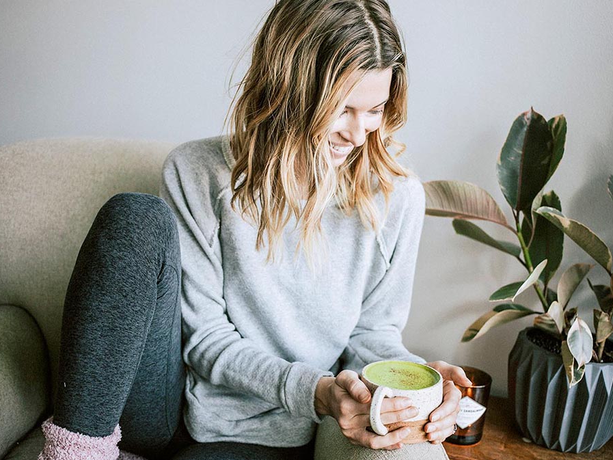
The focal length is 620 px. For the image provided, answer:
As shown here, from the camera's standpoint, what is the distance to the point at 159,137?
1469 mm

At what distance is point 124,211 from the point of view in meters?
0.78

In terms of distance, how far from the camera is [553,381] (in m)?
1.06

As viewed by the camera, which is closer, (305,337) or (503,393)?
(305,337)

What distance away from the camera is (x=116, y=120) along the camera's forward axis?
1495mm

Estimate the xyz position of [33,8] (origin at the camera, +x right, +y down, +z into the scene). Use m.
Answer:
(-0.65, -0.53, 1.49)

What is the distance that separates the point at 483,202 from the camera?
3.68 feet

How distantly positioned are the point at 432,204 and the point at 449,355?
0.44 metres

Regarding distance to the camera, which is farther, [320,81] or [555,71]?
[555,71]

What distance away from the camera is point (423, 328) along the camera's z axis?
1.41m

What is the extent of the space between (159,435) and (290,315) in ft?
0.90

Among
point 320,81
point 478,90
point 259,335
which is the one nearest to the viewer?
point 320,81

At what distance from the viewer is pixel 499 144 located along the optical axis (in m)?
1.25

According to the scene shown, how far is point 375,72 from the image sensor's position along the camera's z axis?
0.85m

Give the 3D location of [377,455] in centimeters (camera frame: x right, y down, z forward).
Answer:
(9, 28, 76)

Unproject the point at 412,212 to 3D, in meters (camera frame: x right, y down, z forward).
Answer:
(0.18, -0.03, 1.05)

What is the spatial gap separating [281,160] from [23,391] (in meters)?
0.58

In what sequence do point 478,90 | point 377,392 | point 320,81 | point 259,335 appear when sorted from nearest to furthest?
point 377,392, point 320,81, point 259,335, point 478,90

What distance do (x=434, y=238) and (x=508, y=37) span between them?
44 cm

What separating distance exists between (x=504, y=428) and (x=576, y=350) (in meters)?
0.29

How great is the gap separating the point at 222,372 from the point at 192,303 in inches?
4.8

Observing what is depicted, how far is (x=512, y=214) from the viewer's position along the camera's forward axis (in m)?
1.28

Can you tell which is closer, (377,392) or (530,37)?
(377,392)
